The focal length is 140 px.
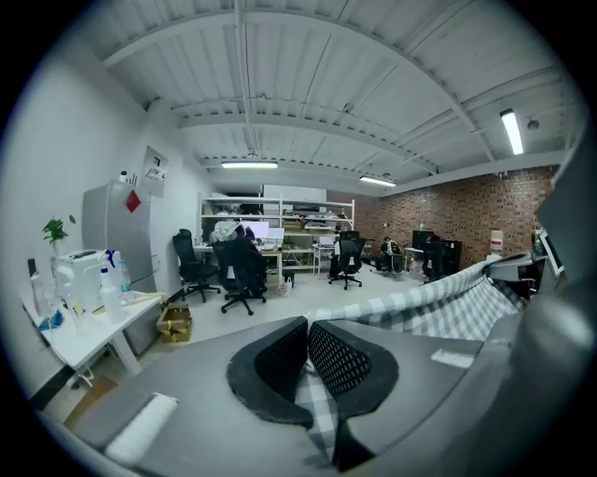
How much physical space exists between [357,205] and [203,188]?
5.850 meters

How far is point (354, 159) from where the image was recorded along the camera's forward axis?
296.8 cm

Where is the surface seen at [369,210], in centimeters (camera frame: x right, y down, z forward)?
(274.5, -129.8, 525.1)

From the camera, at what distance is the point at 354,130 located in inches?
76.27

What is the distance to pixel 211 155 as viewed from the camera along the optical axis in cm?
267.8

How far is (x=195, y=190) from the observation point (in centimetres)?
261.9

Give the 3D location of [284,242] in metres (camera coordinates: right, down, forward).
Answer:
(-0.432, 0.012, 3.452)

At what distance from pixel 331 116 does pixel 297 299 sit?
2.893 meters

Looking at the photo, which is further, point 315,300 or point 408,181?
point 408,181

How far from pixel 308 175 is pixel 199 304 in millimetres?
3907

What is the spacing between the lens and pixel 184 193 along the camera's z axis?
7.130 ft

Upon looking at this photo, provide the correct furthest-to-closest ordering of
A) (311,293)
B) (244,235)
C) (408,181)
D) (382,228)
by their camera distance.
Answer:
(382,228) → (408,181) → (311,293) → (244,235)

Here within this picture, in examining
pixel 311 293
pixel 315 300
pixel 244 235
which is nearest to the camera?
pixel 244 235

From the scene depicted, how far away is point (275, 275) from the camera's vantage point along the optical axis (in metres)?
2.810

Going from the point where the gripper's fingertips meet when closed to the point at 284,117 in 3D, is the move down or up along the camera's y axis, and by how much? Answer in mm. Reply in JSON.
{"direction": "up", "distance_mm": 1930}

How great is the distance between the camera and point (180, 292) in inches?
71.60

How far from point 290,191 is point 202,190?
3322 millimetres

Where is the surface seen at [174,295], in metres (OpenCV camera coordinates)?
(-1.954, 0.830, 1.656)

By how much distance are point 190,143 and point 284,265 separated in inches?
136.69

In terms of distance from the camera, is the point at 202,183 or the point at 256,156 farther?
the point at 202,183

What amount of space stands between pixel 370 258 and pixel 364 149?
349.8 cm

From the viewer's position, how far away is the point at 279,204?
10.522 ft

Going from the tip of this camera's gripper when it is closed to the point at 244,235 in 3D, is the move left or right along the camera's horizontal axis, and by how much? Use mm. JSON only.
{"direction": "left", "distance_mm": 697}

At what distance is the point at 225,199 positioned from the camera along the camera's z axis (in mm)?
2998

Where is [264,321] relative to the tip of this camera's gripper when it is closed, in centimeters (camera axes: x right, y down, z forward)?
(-45.5, 91.2, 142.8)

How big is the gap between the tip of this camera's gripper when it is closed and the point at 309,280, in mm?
2965

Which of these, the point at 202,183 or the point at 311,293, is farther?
the point at 202,183
